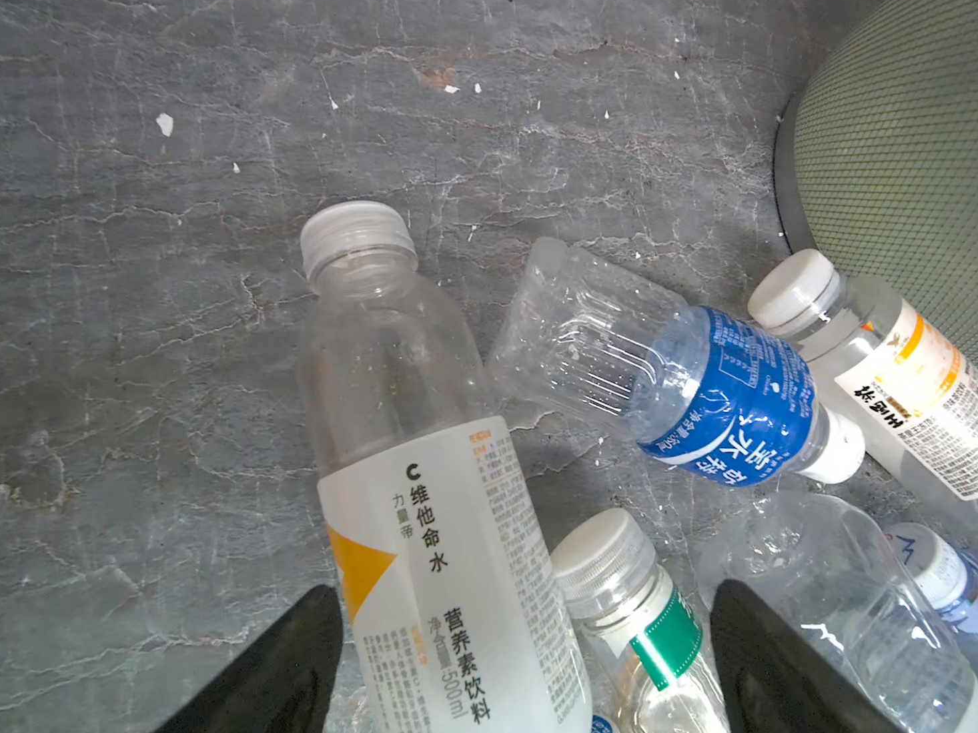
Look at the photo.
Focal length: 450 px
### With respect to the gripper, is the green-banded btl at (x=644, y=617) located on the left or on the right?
Right.

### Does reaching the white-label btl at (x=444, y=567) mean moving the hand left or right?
Left.

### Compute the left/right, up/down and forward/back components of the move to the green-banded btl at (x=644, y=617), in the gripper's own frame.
4.1 cm right / 5.9 cm down / 4.1 cm forward.

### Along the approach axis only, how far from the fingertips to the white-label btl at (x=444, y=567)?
2.6 cm.

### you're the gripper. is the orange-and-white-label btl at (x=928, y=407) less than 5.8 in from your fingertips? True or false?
False.

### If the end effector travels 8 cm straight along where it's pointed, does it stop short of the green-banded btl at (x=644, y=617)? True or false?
False.

